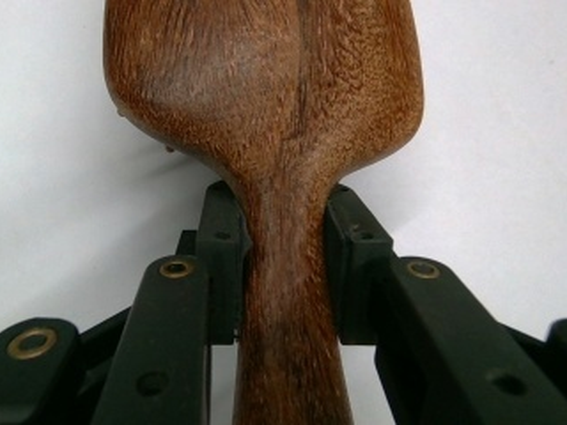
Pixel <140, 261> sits 12 cm from the camera.
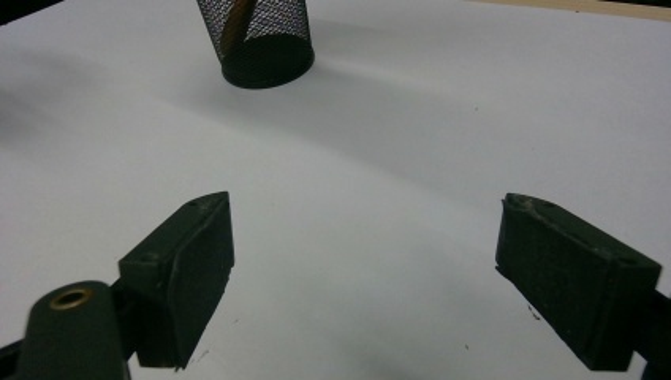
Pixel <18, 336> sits 17 cm from the camera.
